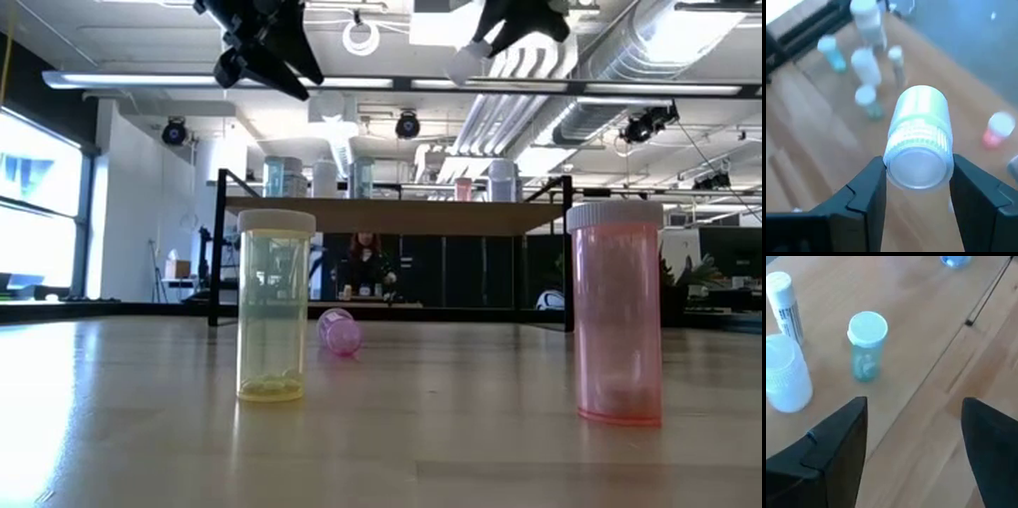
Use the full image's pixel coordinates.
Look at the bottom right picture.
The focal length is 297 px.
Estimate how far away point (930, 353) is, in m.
0.269
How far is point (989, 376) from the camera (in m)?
0.438
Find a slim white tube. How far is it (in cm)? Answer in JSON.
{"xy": [784, 305], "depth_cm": 20.6}
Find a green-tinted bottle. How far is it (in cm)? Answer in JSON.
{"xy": [866, 346], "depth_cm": 19.8}
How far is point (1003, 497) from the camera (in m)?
0.076
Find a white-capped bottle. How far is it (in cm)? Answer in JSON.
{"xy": [780, 373], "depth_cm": 17.7}
